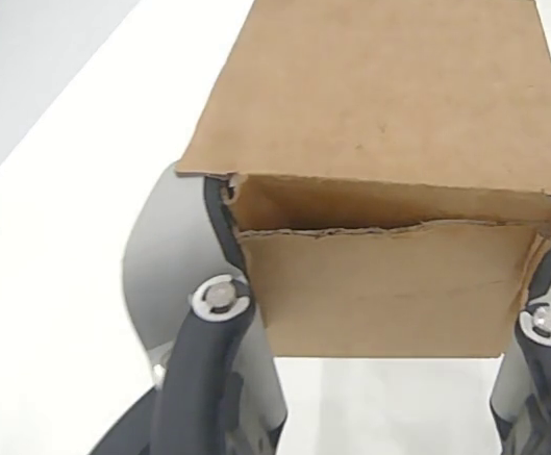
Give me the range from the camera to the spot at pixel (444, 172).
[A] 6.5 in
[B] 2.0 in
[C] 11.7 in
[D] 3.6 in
D
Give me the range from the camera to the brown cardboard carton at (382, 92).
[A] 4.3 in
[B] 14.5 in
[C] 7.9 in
A
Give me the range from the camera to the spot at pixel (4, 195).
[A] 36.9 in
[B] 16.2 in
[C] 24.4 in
B
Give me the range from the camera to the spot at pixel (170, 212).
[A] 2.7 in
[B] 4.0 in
B
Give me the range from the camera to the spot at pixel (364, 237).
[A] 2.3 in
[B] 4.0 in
B
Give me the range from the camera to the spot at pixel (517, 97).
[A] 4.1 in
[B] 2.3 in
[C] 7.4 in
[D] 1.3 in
A
